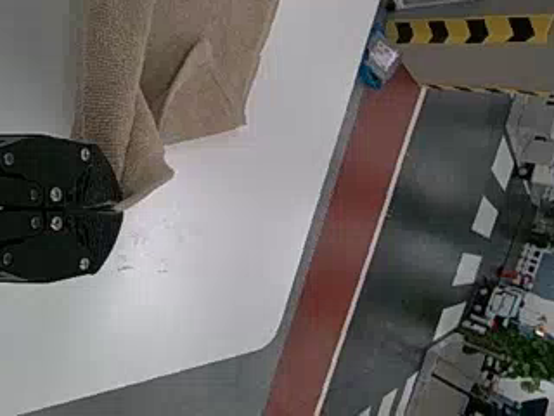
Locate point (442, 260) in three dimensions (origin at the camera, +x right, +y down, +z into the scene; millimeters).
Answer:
(2190, 704, 5180)

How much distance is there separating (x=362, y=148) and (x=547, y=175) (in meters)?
7.455

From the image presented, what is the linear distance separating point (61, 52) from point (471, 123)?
4.863 metres

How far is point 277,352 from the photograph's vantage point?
2.357 m

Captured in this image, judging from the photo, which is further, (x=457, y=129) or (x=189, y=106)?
(x=457, y=129)

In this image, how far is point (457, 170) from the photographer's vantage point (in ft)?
14.792

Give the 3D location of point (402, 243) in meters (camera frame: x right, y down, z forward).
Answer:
(1.180, 0.337, 3.662)

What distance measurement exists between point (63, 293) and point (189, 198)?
0.152 meters

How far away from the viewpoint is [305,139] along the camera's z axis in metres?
0.535

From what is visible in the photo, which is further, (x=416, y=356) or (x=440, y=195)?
(x=416, y=356)

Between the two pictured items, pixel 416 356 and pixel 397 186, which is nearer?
pixel 397 186

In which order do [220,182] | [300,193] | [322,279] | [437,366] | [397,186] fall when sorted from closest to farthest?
[220,182], [300,193], [322,279], [397,186], [437,366]

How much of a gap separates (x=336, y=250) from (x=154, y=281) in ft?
7.509

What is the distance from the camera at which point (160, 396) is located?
1652mm

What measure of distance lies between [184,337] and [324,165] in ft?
1.056

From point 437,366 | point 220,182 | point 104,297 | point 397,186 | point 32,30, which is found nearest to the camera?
point 32,30

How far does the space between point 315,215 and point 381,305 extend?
1.874m

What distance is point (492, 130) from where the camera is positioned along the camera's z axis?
5.335m

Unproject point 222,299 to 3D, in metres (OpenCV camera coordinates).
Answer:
(-0.072, 0.119, 0.487)

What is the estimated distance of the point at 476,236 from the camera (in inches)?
257.61

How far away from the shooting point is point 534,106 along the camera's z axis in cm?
614.5

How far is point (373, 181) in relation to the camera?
2.767 meters

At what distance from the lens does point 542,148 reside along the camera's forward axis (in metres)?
7.194
